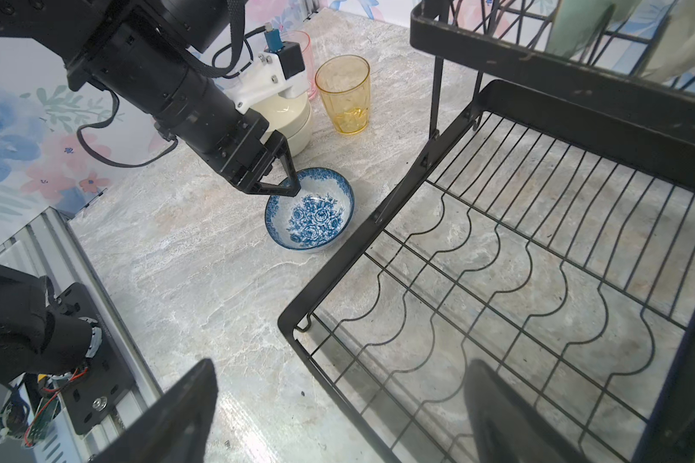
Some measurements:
Relative to the gripper, is the dish rack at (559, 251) on the left? (yes/no)
No.
Tell me the sideways distance I'd have to cover to line up with the blue-patterned white bowl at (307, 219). Use cm. Round it.
4cm to the left.
How far must you still advance to be level with the blue-patterned white bowl? Use cm. Round it.
Around 30cm.
How far is the dish rack from where the picture was taken? Use cm. Round it.
Around 32cm.
